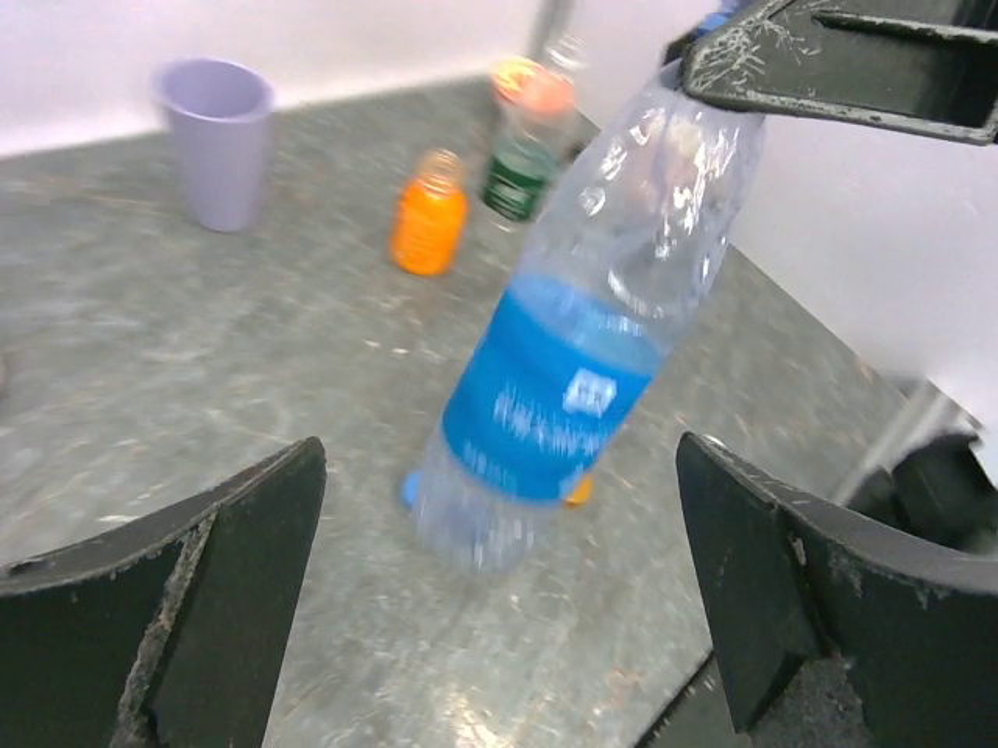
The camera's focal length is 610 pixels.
Would the translucent blue bottle near (x=615, y=273) have a bigger row number than the lilac cup in an image array where row 0 is the top?
A) no
B) yes
B) yes
If the lilac cup got shoved toward the translucent blue bottle near (x=615, y=273), would it move to the right from the camera's view?
A) no
B) yes
B) yes
If my eyes are on the lilac cup and I'm where the camera is, should I glance right or left to spot the translucent blue bottle near (x=615, y=273)?
A) left
B) right
B) right
If a torch held at the camera lights two identical objects, which ends up lit more strongly, the orange bottle near (x=434, y=203) or the translucent blue bottle near (x=615, y=273)?
A) the orange bottle
B) the translucent blue bottle
B) the translucent blue bottle
